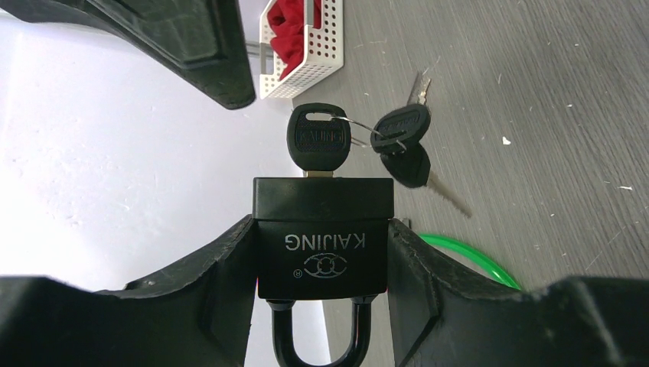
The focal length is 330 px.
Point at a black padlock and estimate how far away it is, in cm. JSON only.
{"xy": [323, 217], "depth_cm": 12.5}
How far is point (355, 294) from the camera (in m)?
0.13
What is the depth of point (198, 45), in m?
0.09
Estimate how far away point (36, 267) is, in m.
0.57
